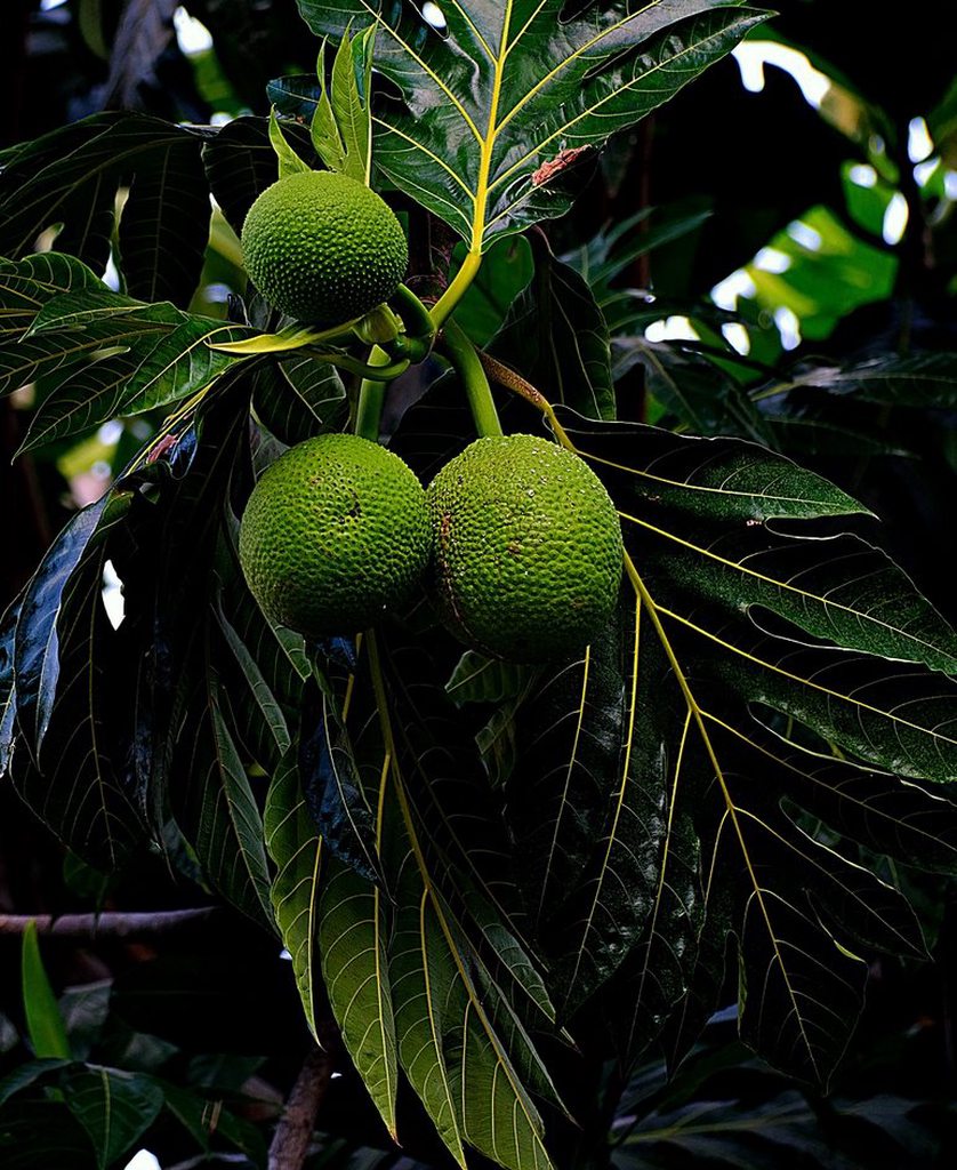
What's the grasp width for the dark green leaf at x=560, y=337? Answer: 0.09 m
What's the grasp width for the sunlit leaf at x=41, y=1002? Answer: 0.03 m
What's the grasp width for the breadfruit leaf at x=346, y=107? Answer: 0.04 m
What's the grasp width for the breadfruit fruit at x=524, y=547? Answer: 0.12 m
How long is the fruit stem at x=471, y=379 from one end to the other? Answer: 0.09 m
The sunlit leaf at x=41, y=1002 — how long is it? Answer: 0.13 m
